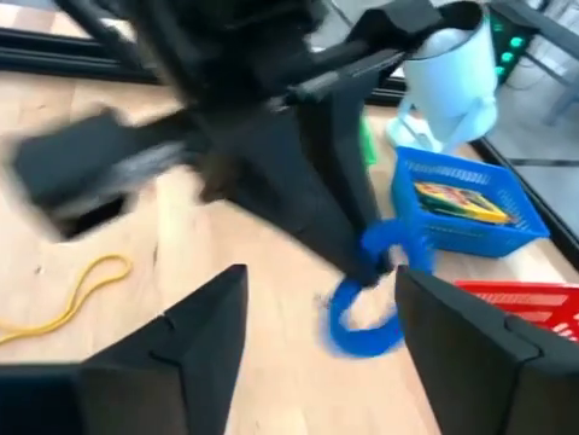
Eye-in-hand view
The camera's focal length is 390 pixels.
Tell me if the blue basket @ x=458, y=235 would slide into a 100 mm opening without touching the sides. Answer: no
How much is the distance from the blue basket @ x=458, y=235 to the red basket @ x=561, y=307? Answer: 114 mm
